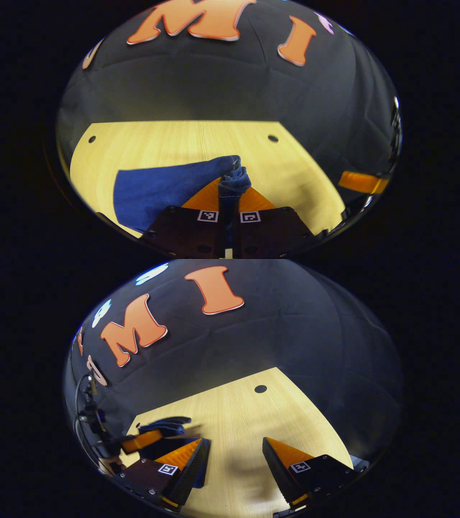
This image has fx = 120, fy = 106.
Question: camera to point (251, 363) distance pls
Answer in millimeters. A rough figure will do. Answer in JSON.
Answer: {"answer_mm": 543}

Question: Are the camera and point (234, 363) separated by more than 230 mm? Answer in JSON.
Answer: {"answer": true}

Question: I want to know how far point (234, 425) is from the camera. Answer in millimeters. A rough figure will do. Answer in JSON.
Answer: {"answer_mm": 382}

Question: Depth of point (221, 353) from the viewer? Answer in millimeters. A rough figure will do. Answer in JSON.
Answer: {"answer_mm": 484}

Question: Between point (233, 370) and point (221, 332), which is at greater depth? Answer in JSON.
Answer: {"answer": "point (233, 370)"}

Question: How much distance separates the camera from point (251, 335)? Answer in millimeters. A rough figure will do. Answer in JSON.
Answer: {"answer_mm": 438}

